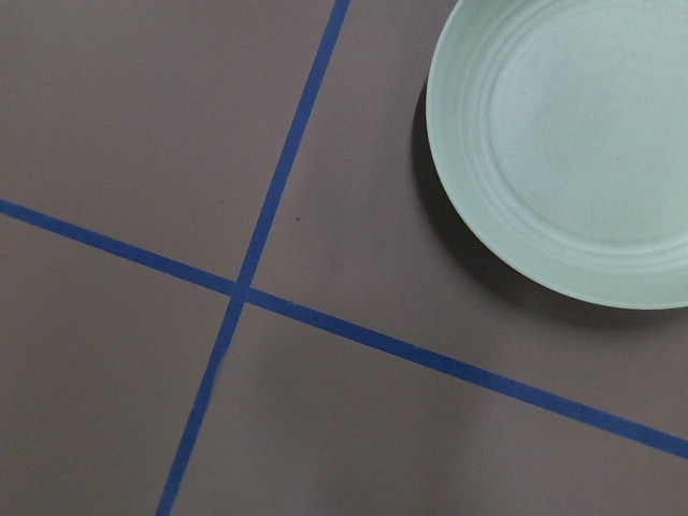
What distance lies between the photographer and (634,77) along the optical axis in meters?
0.296

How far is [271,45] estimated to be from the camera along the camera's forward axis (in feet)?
1.100

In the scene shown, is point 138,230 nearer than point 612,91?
No

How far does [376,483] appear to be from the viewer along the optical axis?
0.305m

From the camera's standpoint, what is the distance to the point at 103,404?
0.335m

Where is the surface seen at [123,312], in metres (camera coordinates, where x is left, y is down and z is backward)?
(0.150, 0.038, -0.337)

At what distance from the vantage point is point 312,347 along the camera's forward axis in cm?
31.7

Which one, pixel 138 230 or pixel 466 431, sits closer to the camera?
pixel 466 431

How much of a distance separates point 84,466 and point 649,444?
356 millimetres

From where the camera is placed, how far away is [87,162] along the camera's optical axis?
13.72 inches

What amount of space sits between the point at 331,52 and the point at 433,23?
69 mm

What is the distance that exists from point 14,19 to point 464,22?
0.326 metres

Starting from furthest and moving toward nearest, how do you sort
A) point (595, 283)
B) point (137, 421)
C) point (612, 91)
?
point (137, 421) > point (612, 91) > point (595, 283)

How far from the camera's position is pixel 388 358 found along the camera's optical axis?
309 mm

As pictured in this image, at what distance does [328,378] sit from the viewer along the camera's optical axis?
0.314m

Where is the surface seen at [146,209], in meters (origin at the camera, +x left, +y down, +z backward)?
(0.135, -0.032, -0.340)

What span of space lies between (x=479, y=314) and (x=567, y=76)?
15.4cm

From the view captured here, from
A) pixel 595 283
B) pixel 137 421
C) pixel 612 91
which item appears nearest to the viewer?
pixel 595 283

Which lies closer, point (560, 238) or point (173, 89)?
point (560, 238)

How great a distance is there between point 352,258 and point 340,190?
0.045 m

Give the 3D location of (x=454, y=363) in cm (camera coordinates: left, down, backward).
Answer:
(-6.7, 6.6, -30.4)

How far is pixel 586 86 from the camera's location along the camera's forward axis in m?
0.299

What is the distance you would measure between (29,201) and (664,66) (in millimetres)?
426
